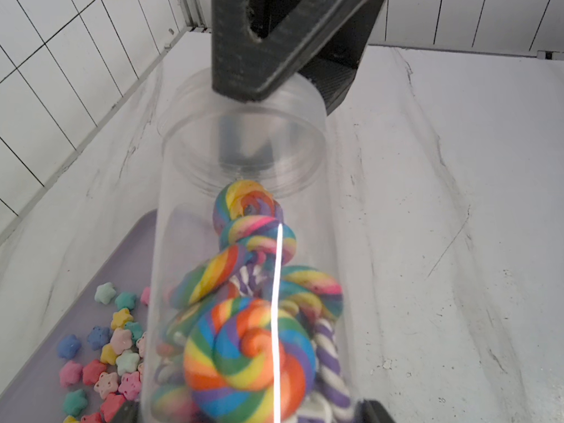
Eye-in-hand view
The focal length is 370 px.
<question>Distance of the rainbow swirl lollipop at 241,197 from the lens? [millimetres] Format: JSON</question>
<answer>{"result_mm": 92}</answer>
